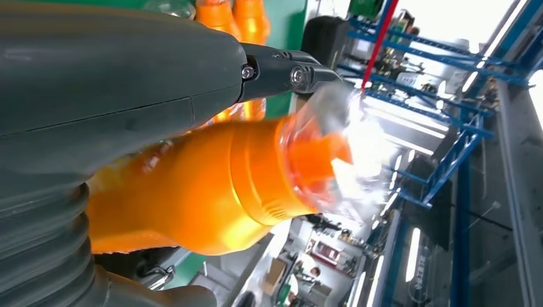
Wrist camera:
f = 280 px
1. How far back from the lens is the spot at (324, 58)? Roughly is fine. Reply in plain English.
From the viewpoint of this photo, the spot at (324, 58) is 86cm away.
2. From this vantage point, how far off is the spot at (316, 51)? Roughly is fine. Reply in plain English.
The camera's distance to the spot at (316, 51) comes out to 86cm.
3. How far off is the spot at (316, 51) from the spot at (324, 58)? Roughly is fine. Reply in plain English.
A string stretched from the spot at (324, 58) to the spot at (316, 51) would measure 4cm.
